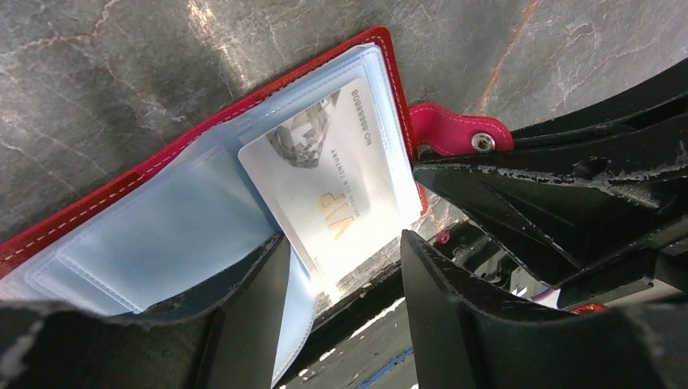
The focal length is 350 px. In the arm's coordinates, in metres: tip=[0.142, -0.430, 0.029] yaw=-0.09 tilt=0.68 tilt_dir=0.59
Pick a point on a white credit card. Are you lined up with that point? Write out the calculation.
White credit card: at (316, 164)
Spot straight below the gripper: (335, 230)
Error right in the image ≈ -0.009 m
Error up in the image ≈ 0.034 m
Image right, in the arm's axes = (cos(yaw), sin(yaw)) = (cos(-0.09), sin(-0.09)) = (0.996, -0.090)
Image up, in the arm's axes = (-sin(yaw), cos(yaw)) = (0.090, 0.996)
Move = error right * image right + error up * image up = -0.009 * (0.996, -0.090) + 0.034 * (0.090, 0.996) = (-0.006, 0.035) m
Target = tip + move = (0.142, -0.430) + (-0.006, 0.035) = (0.136, -0.395) m
Distance to move = sqrt((-0.006)^2 + 0.035^2) = 0.036 m
Lined up (within 0.02 m)? 0.036 >= 0.02, so no
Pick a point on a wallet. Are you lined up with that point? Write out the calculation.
Wallet: at (168, 226)
Spot straight below the gripper: (335, 230)
Error right in the image ≈ -0.063 m
Error up in the image ≈ 0.021 m
Image right, in the arm's axes = (cos(yaw), sin(yaw)) = (cos(-0.09), sin(-0.09)) = (0.996, -0.090)
Image up, in the arm's axes = (-sin(yaw), cos(yaw)) = (0.090, 0.996)
Move = error right * image right + error up * image up = -0.063 * (0.996, -0.090) + 0.021 * (0.090, 0.996) = (-0.061, 0.027) m
Target = tip + move = (0.142, -0.430) + (-0.061, 0.027) = (0.081, -0.403) m
Distance to move = sqrt((-0.061)^2 + 0.027^2) = 0.067 m
Lined up (within 0.02 m)? 0.067 >= 0.02, so no
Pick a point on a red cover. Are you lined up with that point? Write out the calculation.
Red cover: at (445, 127)
Spot straight below the gripper: (335, 230)
Error right in the image ≈ 0.047 m
Error up in the image ≈ 0.042 m
Image right, in the arm's axes = (cos(yaw), sin(yaw)) = (cos(-0.09), sin(-0.09)) = (0.996, -0.090)
Image up, in the arm's axes = (-sin(yaw), cos(yaw)) = (0.090, 0.996)
Move = error right * image right + error up * image up = 0.047 * (0.996, -0.090) + 0.042 * (0.090, 0.996) = (0.051, 0.038) m
Target = tip + move = (0.142, -0.430) + (0.051, 0.038) = (0.193, -0.392) m
Distance to move = sqrt(0.051^2 + 0.038^2) = 0.064 m
Lined up (within 0.02 m)? 0.064 >= 0.02, so no
